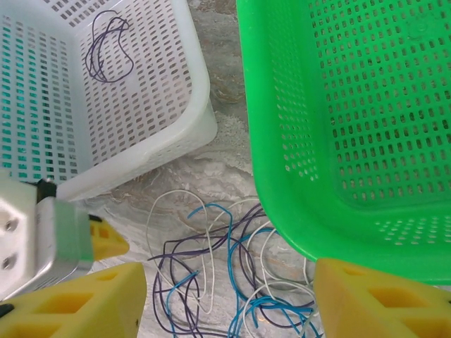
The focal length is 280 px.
the green basket near column 348, row 77 offset from the jaw tips along pointing direction:
19 centimeters
gripper tip distance to the white basket near column 75, row 130:
36 centimeters
horizontal and vertical TCP correction for the green basket near column 348, row 77:
11 centimeters to the right; 4 centimeters up
